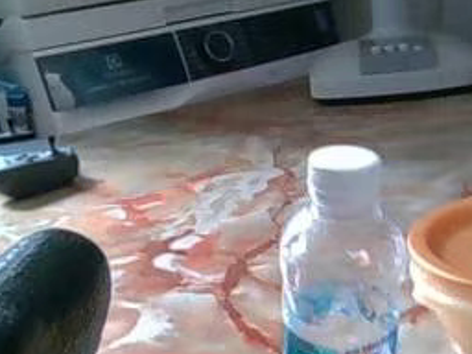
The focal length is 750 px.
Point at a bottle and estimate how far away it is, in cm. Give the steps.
Location: (343, 253)
Edge pixels: (283, 297), (402, 297)
Apparent size = 402 - 283 = 119 px
Real size ≈ 4.9 cm
Distance = focal length * real size / apparent size = 750 * 4.9 / 119 = 30.9 cm
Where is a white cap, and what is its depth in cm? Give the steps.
Location: (343, 170)
Edge pixels: (308, 180), (378, 180)
Apparent size = 378 - 308 = 70 px
Real size ≈ 2.7 cm
Distance = focal length * real size / apparent size = 750 * 2.7 / 70 = 28.9 cm
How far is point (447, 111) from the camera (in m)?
0.86
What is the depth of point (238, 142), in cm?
83.9
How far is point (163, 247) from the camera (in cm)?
56.8
